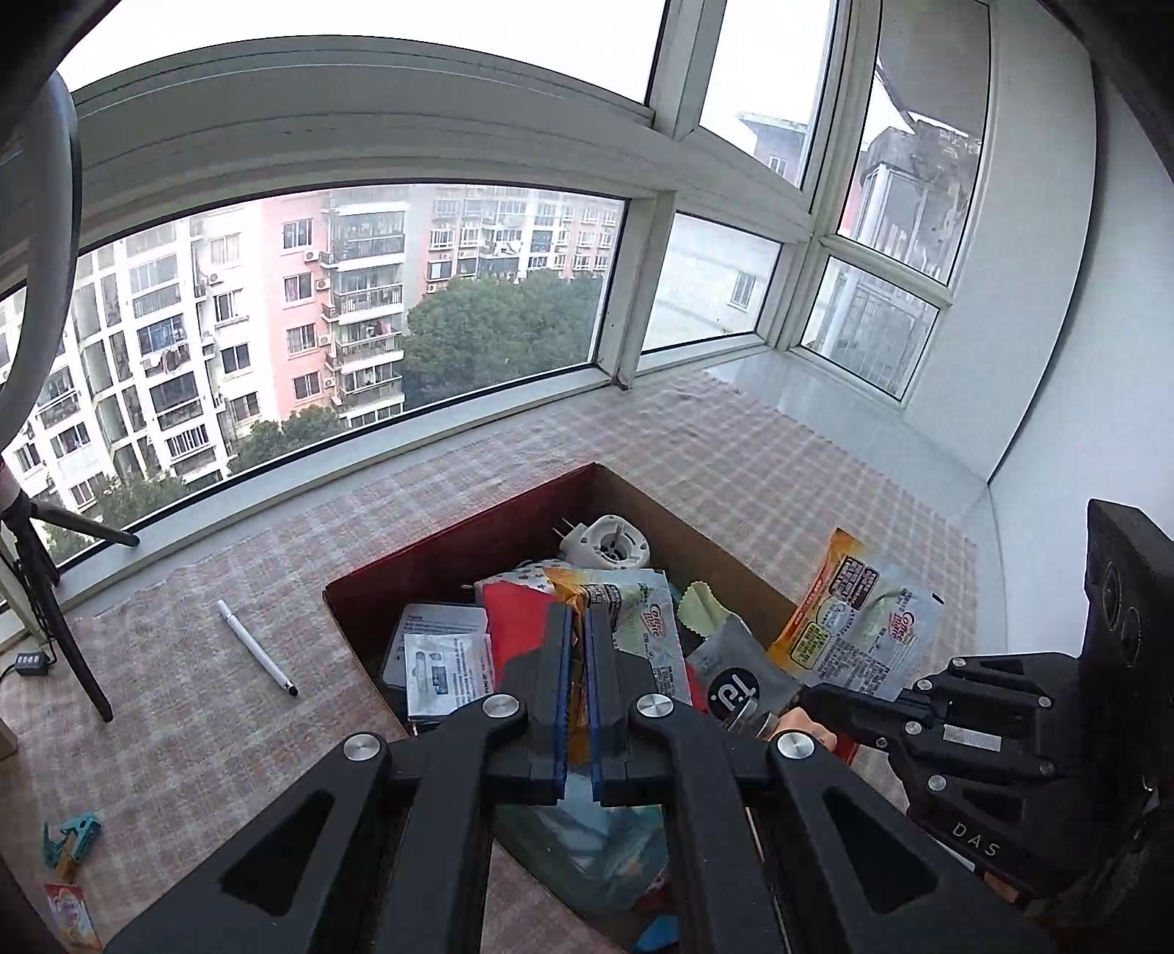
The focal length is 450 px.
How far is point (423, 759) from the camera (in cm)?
6.8
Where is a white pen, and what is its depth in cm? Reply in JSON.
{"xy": [255, 646], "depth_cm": 27.1}
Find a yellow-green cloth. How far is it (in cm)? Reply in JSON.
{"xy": [698, 605], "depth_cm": 31.4}
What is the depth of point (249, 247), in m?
0.274
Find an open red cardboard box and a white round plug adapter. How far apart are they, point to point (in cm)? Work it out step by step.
Open red cardboard box: at (468, 541), depth ≈ 31.9 cm
White round plug adapter: at (608, 541), depth ≈ 35.6 cm
Gap across the image ≈ 10.4 cm
Depth gap = 35.6 − 31.9 = 3.7 cm
Straight-line distance = √(gap across the image² + depth gap²) = √(10.4² + 3.7²) = 11.0 cm
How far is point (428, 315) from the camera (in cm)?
47.2
